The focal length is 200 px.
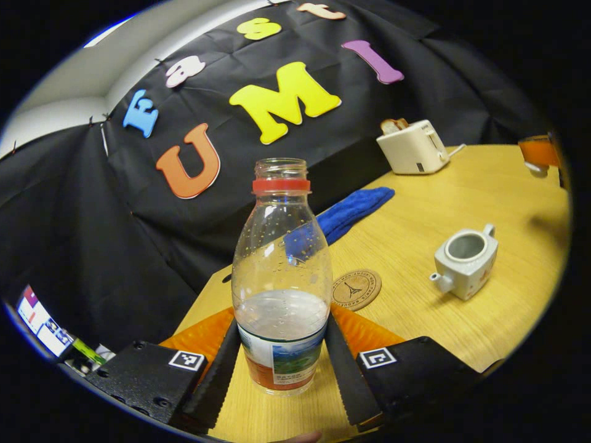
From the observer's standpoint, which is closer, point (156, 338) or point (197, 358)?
point (197, 358)

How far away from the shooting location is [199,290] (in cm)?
72.2

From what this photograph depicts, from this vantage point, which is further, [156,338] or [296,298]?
[156,338]

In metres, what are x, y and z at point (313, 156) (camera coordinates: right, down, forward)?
(0.061, -0.247, 0.621)

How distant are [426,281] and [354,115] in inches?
24.85

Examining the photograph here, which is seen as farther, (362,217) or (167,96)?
(167,96)

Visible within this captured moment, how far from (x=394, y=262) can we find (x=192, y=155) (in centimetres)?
75.7

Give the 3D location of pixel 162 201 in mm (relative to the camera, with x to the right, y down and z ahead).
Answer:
(-539, -95, 655)

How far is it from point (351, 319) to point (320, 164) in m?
0.595

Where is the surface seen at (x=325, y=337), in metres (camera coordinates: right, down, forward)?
(0.021, 0.086, 0.106)

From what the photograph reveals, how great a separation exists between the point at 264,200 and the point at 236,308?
7.2cm

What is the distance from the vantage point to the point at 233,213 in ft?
2.216

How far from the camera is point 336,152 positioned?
2.013ft

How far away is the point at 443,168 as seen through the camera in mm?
434

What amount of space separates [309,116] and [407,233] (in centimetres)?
53.3

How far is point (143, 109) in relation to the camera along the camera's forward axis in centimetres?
58.5

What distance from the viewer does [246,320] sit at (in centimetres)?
9.2

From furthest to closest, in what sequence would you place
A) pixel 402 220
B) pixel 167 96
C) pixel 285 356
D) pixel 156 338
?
pixel 167 96 > pixel 156 338 > pixel 402 220 > pixel 285 356

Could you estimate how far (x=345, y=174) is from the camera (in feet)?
2.119

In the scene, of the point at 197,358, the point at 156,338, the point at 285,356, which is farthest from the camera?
the point at 156,338

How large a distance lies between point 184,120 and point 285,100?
0.432 metres

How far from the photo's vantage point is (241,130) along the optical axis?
0.616 meters

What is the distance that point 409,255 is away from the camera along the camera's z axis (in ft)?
0.853
